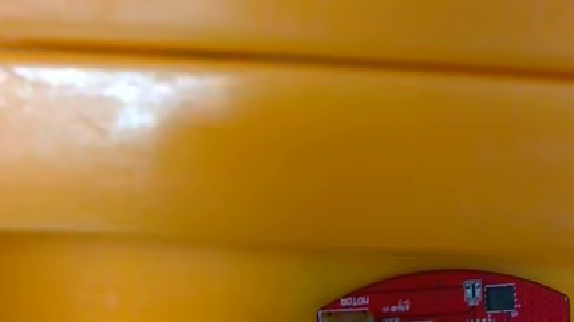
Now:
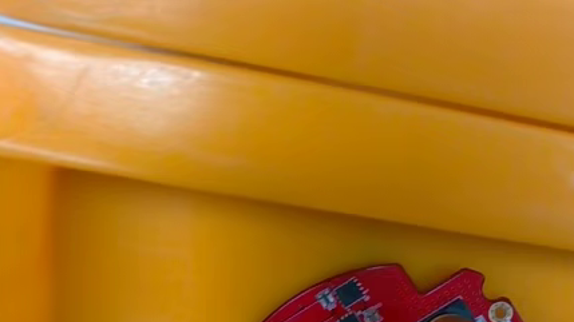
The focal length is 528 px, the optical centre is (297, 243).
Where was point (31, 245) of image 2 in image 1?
out of view
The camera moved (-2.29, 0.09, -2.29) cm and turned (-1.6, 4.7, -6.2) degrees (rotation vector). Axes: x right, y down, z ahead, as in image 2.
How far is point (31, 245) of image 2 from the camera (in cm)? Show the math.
Same point in image 1: out of view, so can't triangulate
Depth by eye ~ 12.1 cm
